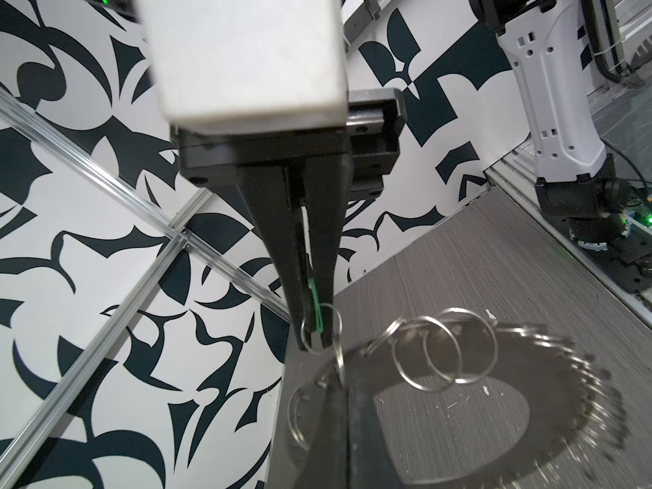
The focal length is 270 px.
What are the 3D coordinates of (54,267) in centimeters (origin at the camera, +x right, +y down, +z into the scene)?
(-51.3, 4.0, 56.0)

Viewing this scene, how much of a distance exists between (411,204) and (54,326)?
776 mm

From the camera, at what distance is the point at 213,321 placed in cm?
75.5

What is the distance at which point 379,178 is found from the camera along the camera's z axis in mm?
157

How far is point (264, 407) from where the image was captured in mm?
735

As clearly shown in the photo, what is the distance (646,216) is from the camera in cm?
36.3

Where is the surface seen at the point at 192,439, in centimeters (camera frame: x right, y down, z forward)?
(-26.5, 36.7, 58.6)

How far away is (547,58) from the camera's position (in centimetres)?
27.5

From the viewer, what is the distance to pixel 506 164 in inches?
24.95

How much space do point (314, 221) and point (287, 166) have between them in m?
0.024

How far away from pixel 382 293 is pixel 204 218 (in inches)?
20.57

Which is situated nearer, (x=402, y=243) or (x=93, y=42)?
(x=93, y=42)

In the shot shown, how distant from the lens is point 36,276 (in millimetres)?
534

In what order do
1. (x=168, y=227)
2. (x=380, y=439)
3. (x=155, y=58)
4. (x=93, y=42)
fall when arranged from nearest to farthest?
(x=155, y=58) → (x=380, y=439) → (x=93, y=42) → (x=168, y=227)

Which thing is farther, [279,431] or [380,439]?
[279,431]

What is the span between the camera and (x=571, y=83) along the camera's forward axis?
0.926ft

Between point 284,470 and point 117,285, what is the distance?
511 millimetres
